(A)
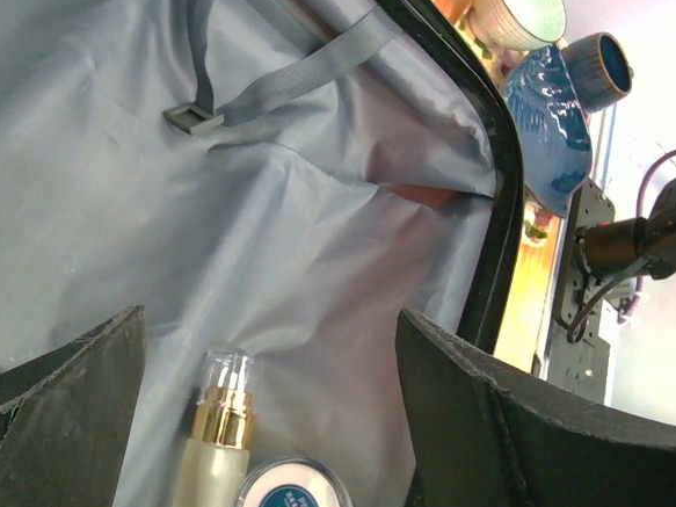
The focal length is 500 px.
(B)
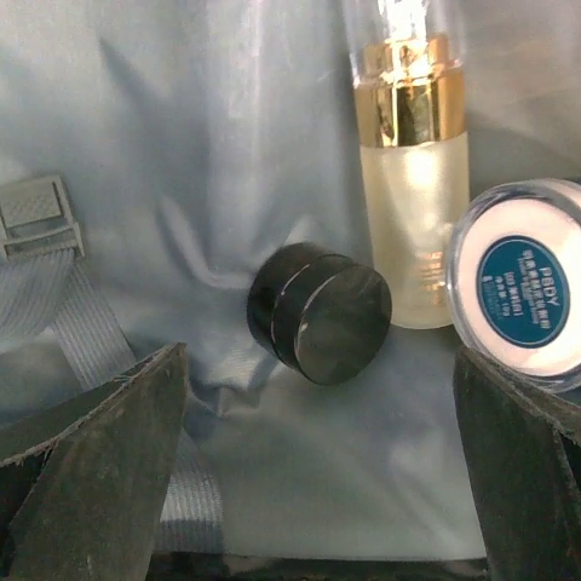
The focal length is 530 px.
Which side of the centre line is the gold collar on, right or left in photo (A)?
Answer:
Left
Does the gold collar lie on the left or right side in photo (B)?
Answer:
Right
